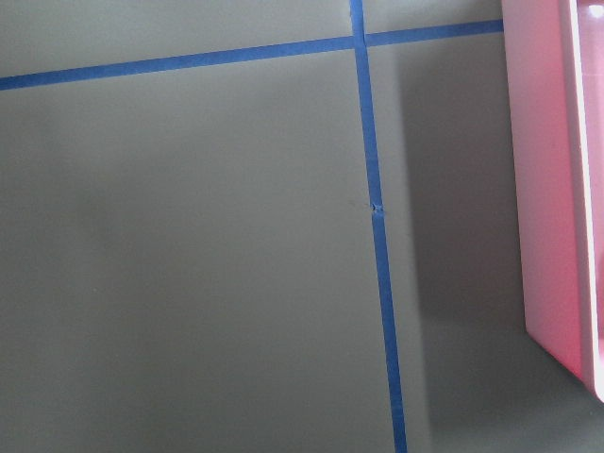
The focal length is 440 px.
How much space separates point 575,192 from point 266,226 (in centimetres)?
21.8

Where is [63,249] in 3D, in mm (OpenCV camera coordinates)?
(-197, 17, 362)

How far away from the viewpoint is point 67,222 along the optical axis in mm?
361

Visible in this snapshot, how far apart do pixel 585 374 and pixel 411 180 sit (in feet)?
0.586

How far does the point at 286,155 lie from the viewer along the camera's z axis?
1.169ft

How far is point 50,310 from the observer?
366mm

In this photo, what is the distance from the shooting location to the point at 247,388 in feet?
1.212

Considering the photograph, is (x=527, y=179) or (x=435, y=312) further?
(x=435, y=312)

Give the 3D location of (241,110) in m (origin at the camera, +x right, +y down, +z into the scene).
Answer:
(-0.049, -0.095, 0.354)

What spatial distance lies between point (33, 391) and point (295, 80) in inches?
13.39

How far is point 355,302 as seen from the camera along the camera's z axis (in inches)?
14.34

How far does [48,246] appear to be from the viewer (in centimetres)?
36.2

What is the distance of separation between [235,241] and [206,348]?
0.094 m

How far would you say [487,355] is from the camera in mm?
366

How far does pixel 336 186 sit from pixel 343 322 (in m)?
0.113

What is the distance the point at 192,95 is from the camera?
1.159 feet

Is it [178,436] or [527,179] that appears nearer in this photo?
[527,179]

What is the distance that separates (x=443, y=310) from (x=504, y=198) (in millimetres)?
104

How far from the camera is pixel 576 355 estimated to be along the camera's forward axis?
0.285 metres

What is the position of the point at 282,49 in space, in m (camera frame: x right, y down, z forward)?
(-0.016, -0.143, 0.351)
